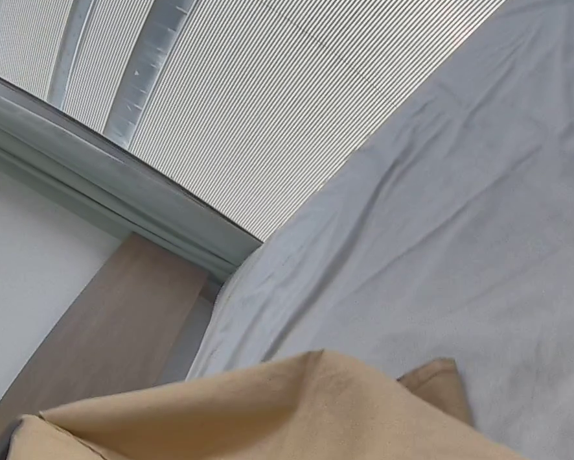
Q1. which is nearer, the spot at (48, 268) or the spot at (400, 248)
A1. spot at (400, 248)

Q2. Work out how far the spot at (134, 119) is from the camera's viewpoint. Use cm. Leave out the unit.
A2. 129.5

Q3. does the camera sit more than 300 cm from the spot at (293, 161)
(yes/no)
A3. No.

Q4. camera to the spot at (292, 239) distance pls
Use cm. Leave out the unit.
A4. 101.9

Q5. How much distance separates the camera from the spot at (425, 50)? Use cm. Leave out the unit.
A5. 104.0

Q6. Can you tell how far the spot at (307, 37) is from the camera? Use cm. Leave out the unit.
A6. 107.9

